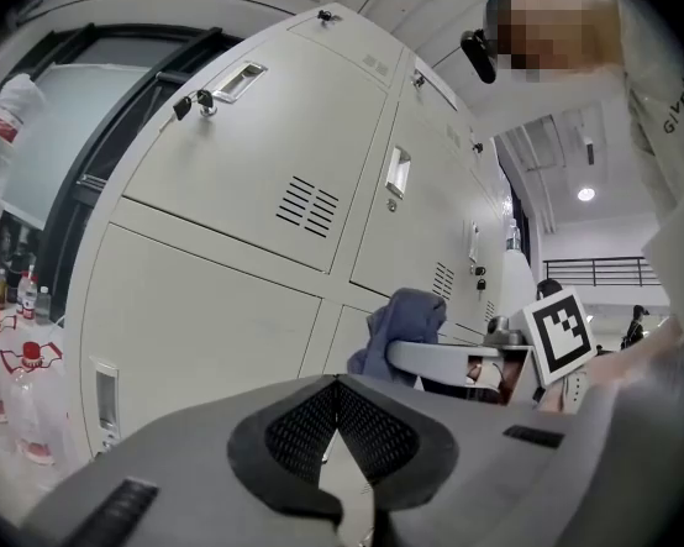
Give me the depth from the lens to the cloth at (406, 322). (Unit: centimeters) 17.7 cm
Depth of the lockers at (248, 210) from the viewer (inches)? 7.3 in
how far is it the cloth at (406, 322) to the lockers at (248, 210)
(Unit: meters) 0.205 m
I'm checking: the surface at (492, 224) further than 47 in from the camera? No
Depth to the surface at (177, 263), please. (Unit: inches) 5.8 in
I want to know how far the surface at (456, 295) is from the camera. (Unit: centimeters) 37.3 cm
